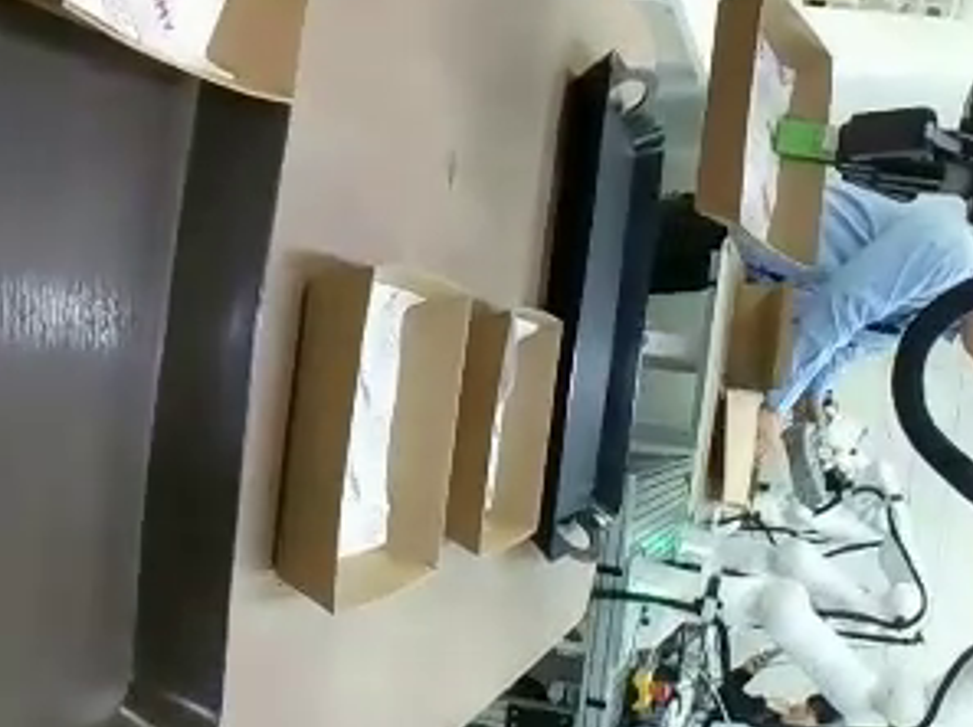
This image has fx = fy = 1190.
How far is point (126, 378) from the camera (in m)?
0.357
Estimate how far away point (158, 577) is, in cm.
38.1
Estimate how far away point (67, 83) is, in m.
0.307
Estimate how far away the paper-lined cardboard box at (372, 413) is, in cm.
55.8
